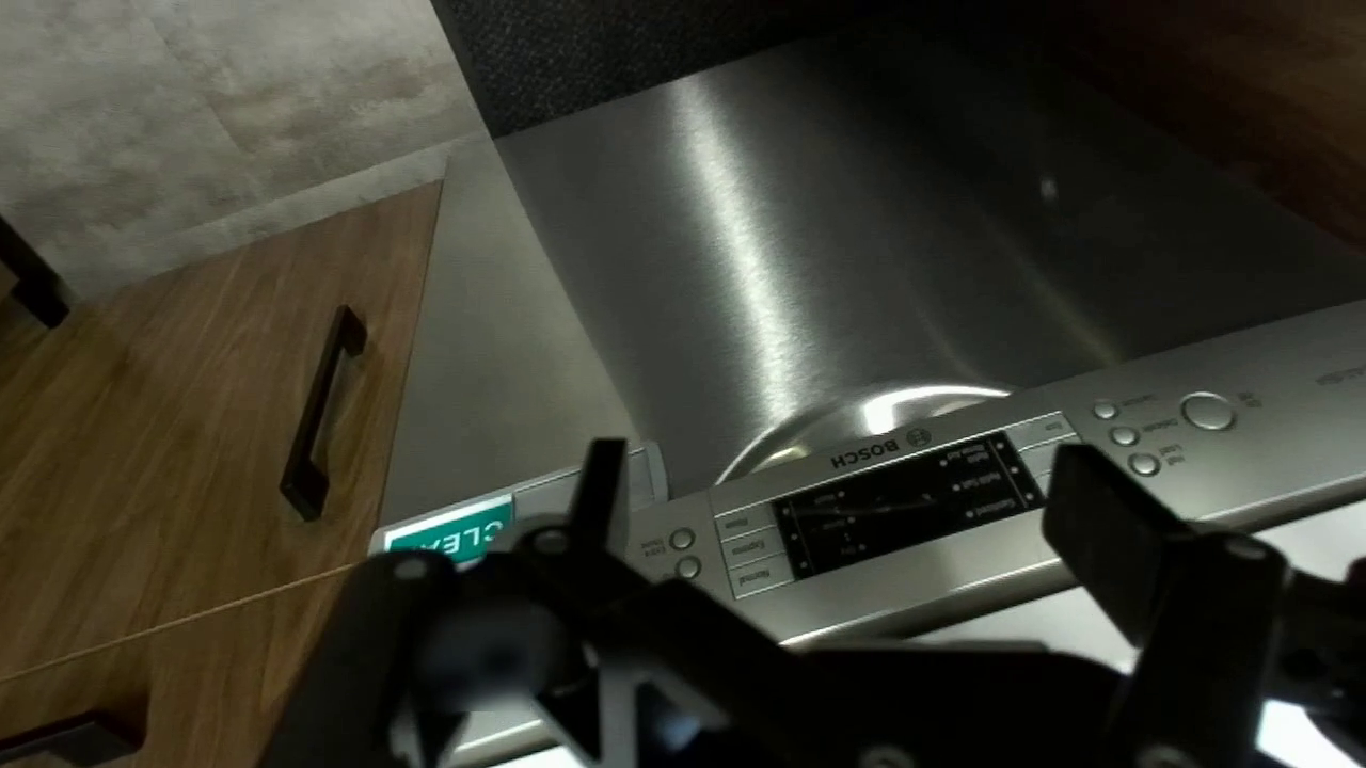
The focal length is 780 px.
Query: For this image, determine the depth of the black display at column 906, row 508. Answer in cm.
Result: 37.5
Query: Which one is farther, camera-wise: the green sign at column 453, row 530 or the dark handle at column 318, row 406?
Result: dark handle
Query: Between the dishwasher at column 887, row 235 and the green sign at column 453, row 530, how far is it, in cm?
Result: 35.5
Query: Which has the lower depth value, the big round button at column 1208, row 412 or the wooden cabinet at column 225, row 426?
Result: big round button
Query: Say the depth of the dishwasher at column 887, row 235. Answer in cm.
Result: 56.1
